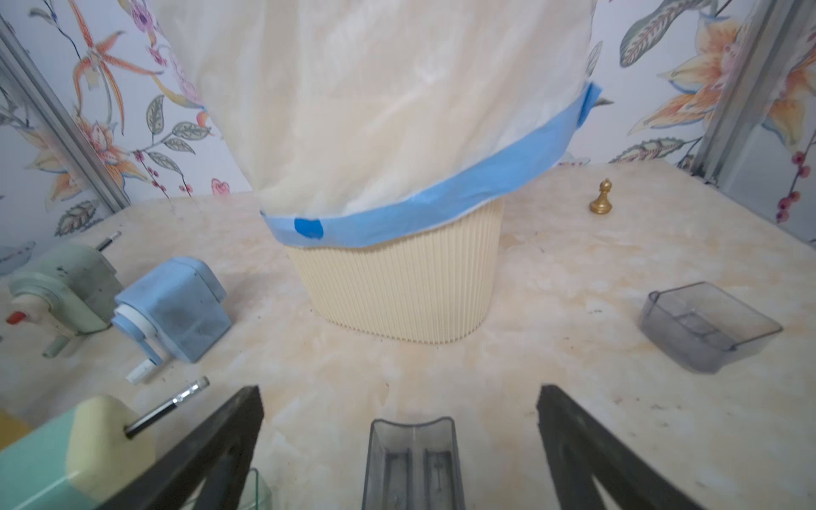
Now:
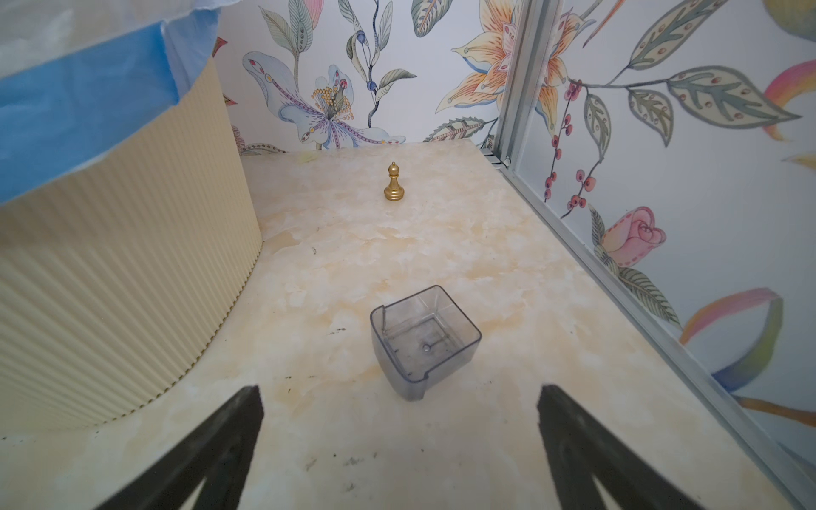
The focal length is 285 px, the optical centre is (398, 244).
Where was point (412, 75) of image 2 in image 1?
[609, 102]
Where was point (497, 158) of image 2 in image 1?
[702, 178]
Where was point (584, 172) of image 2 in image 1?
out of view
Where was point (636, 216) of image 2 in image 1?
out of view
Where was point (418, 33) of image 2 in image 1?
[624, 64]
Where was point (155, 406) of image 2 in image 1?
[469, 340]
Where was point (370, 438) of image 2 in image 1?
[667, 394]
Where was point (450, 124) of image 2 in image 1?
[642, 145]
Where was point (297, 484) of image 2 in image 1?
[612, 411]
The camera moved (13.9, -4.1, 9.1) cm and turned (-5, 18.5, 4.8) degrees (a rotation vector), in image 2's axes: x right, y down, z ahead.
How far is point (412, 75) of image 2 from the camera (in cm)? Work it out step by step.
Match in image 1: (609, 102)
Lens distortion: small, but non-square pixels can throw off triangulation
Depth ≈ 42.5 cm
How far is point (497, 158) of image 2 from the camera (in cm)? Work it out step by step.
Match in image 1: (702, 178)
Lens distortion: small
With the camera's turn undone = (702, 178) rotated by (5, -18.5, -4.8) degrees = (551, 152)
Parallax in x = 551 - 497 = 54 px
Pixels from centre = 551 - 398 = 153 px
Depth = (focal length × move right - pixels from centre × move ahead) / parallax = (285 × 13.9 - 153 × 9.1) / 54 = (3961.5 - 1392.3) / 54 = 2569.2 / 54 = 47.6 cm
